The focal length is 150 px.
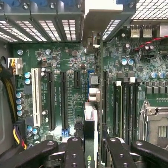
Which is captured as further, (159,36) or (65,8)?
(159,36)

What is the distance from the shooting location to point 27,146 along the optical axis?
0.732ft

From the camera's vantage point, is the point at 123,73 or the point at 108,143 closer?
the point at 108,143

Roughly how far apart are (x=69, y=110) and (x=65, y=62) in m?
0.073

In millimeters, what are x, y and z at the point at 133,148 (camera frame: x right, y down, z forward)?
(33, 43, 98)

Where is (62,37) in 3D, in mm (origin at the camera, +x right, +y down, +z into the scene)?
(-28, -60, 192)

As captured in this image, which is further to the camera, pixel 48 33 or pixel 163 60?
pixel 163 60

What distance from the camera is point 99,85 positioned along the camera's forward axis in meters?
0.132

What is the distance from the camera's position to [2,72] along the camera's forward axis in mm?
158

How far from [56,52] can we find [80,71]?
0.047 meters

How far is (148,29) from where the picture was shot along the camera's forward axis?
208 millimetres

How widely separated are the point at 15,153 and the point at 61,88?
10.3 centimetres

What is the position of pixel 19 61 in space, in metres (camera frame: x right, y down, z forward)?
(-0.092, -0.031, 0.208)

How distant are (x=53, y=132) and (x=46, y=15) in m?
0.172

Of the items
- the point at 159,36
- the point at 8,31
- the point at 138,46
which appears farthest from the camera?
the point at 138,46

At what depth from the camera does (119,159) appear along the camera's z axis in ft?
0.265

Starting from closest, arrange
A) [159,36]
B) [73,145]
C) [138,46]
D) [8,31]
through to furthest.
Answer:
[73,145]
[8,31]
[159,36]
[138,46]

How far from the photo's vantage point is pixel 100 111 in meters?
0.126

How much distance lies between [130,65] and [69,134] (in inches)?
5.64

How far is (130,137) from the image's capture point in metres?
0.233

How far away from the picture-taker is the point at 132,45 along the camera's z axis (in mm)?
223

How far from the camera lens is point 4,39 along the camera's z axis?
7.53 inches

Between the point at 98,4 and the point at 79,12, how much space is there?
25 mm
